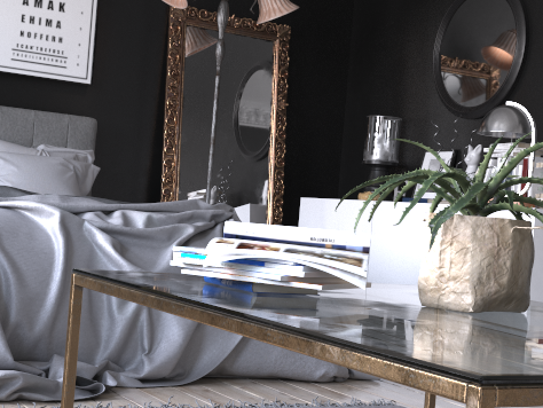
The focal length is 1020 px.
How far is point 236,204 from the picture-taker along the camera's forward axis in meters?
7.50

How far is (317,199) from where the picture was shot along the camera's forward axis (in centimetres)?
710

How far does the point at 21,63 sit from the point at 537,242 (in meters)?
3.60

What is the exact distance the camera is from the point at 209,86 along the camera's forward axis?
7.45 metres

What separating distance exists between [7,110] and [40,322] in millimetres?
2980

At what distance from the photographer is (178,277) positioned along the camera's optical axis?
2.34 m

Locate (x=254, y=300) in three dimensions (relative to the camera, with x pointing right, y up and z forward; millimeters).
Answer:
(-30, -180, 1880)

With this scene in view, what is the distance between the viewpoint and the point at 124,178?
7.23 meters

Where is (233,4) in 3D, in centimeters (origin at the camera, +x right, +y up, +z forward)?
(-28, 148, 760)

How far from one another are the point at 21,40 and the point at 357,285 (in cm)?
533

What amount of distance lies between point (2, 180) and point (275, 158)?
2.28 m

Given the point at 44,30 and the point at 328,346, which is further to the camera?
the point at 44,30

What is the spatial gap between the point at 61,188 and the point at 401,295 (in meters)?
4.16

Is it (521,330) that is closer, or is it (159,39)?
(521,330)

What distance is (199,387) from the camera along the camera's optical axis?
4.17 metres

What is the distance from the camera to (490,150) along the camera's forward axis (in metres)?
2.03

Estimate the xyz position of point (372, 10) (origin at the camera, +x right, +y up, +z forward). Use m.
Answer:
(0.79, 1.49, 7.88)

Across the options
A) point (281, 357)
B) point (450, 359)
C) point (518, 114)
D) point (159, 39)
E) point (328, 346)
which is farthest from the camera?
point (159, 39)

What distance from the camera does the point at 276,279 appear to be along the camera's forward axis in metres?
1.96

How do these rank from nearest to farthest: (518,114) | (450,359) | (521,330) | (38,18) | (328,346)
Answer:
(450,359), (328,346), (521,330), (518,114), (38,18)

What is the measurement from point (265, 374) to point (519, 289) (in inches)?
100

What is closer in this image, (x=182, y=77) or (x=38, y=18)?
(x=38, y=18)

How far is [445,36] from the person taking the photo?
7.01 m
